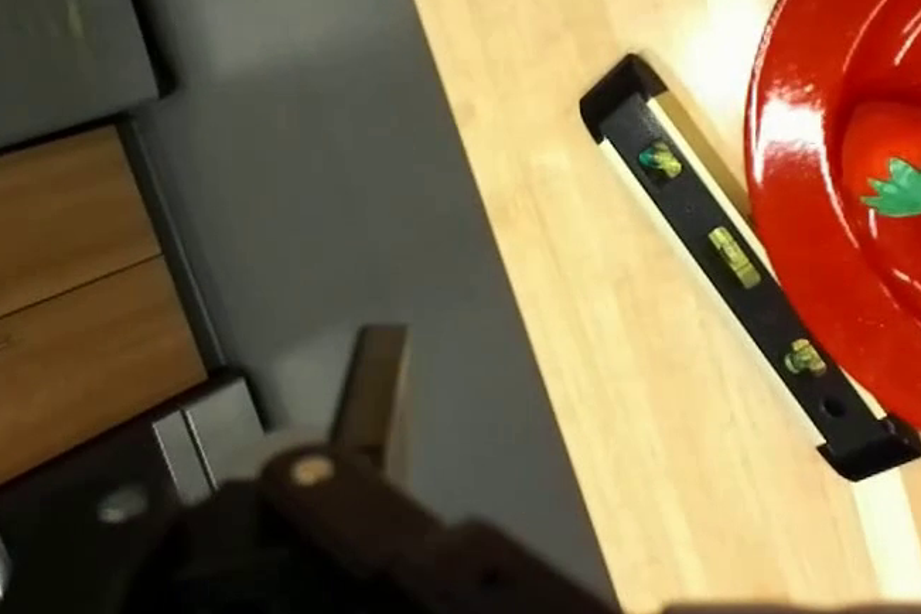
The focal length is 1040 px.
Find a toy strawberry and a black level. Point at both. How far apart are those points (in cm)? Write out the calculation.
Toy strawberry: pixel (900, 154), depth: about 39.8 cm
Black level: pixel (744, 266), depth: about 48.1 cm
Offset across the image: about 6.0 cm
Depth offset = 48.1 - 39.8 = 8.3 cm
Distance = sqrt(offset across the image^2 + depth offset^2) = sqrt(6.0^2 + 8.3^2) = 10.2 cm
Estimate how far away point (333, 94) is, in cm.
207.5
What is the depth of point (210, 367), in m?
2.668
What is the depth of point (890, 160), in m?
0.400
